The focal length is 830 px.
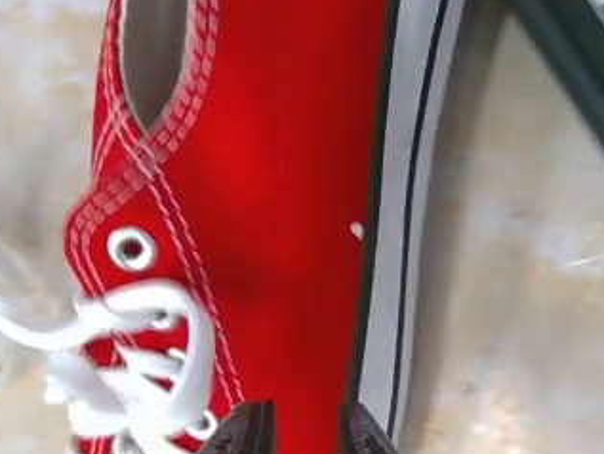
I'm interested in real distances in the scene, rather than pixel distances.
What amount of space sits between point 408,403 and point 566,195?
2.73 inches

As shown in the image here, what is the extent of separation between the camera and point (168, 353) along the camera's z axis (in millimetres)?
184

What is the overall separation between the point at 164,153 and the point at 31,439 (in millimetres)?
165

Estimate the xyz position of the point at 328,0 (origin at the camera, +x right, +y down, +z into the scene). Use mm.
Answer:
(5, -44, 168)

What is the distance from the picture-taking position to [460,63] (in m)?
0.22

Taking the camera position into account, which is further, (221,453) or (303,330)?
(303,330)

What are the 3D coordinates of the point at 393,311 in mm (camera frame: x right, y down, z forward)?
(22, 21, 197)

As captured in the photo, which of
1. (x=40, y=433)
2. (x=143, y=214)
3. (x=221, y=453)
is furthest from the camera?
(x=40, y=433)

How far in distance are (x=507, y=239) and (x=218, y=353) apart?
0.08 metres

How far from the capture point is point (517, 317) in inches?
8.26

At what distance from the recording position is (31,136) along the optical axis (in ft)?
0.94

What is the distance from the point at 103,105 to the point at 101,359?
0.193 feet

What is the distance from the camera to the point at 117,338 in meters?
0.18

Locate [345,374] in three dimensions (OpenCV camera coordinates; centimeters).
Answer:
(1.0, 3.5, 19.4)

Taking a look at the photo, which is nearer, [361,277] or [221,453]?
[221,453]

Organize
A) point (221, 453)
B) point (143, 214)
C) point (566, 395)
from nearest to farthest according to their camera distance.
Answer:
point (221, 453), point (143, 214), point (566, 395)

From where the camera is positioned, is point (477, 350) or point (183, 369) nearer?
point (183, 369)

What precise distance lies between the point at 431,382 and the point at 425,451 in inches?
0.76

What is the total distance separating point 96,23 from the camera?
272 millimetres

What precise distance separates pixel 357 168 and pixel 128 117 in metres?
0.05

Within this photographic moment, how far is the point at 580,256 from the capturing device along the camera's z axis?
20.3 centimetres

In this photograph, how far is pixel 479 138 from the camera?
0.704 ft

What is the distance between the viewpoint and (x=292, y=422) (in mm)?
193
